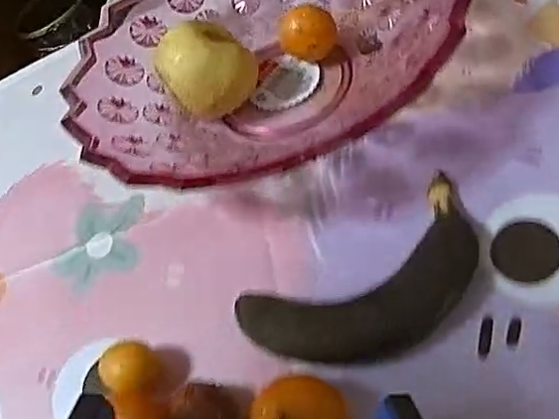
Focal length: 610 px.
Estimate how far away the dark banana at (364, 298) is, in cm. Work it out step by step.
Physical size ≈ 12.2 cm
Opposite edges: (275, 354), (479, 228)
Apparent size = √((479 − 275)² + (354 − 228)²) = 240 px
Distance from the camera = focal length × physical size ÷ apparent size = 610 × 12.2 ÷ 240 = 31.0 cm
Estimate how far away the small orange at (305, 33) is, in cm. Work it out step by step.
Physical size ≈ 4.1 cm
Opposite edges: (278, 33), (339, 33)
Apparent size = 339 − 278 = 61 px
Distance from the camera = focal length × physical size ÷ apparent size = 610 × 4.1 ÷ 61 = 41.0 cm
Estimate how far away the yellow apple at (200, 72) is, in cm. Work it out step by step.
Physical size ≈ 5.8 cm
Opposite edges: (175, 102), (232, 36)
Apparent size = √((232 − 175)² + (102 − 36)²) = 87 px
Distance from the camera = focal length × physical size ÷ apparent size = 610 × 5.8 ÷ 87 = 40.7 cm
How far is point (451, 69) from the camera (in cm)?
37.4
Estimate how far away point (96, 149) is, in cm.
35.4
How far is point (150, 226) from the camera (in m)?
0.399
